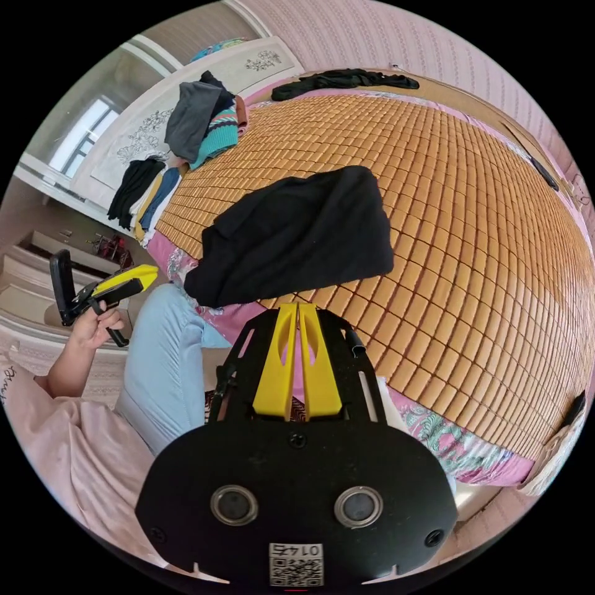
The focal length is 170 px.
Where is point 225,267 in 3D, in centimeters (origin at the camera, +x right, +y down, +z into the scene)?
(-12.7, -6.3, 28.2)

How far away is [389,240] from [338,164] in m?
0.185

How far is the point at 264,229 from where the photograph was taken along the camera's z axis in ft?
0.894

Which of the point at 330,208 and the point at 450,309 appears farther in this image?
the point at 330,208

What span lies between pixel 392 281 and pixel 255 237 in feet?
0.736

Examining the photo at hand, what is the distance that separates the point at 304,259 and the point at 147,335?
0.372 meters

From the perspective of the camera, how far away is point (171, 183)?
1.593 feet

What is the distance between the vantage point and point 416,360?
179 millimetres

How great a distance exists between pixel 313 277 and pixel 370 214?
125 millimetres

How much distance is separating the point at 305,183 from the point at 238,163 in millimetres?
286

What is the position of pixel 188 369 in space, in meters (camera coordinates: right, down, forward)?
(-0.242, 0.145, 0.319)

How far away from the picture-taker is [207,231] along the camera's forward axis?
32.6cm

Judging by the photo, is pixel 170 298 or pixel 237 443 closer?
pixel 237 443

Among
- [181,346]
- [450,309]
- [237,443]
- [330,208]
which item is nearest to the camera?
[237,443]

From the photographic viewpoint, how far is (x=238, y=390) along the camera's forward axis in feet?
0.204

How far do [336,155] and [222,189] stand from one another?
291mm

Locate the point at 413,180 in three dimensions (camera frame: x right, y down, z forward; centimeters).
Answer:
(19.2, -20.7, 20.6)

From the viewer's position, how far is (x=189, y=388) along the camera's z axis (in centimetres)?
29.7

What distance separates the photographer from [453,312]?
0.168 m

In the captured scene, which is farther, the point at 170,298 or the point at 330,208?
the point at 170,298

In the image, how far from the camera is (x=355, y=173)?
22.7 cm

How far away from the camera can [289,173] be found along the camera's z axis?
29.1cm

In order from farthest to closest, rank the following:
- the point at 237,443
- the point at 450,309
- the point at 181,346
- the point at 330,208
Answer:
the point at 181,346, the point at 330,208, the point at 450,309, the point at 237,443
